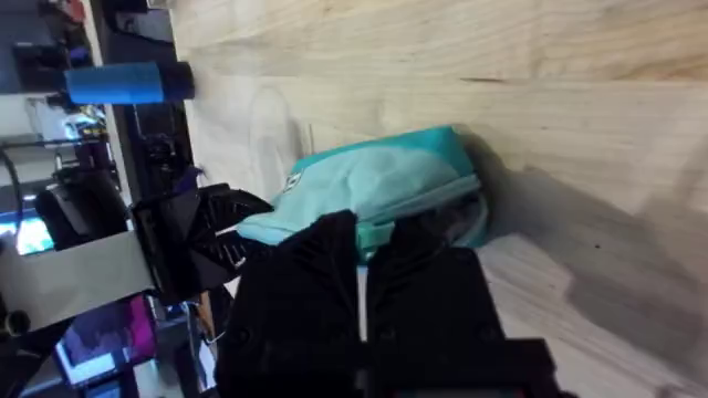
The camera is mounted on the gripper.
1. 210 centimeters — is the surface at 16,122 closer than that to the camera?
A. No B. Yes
A
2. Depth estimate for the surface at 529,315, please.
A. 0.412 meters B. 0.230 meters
B
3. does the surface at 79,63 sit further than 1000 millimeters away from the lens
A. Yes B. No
A
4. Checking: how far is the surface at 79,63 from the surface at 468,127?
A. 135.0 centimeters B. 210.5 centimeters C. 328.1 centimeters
C
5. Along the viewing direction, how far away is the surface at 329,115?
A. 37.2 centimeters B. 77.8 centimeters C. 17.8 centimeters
A
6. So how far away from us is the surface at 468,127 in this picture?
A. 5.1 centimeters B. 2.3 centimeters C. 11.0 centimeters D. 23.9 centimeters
D
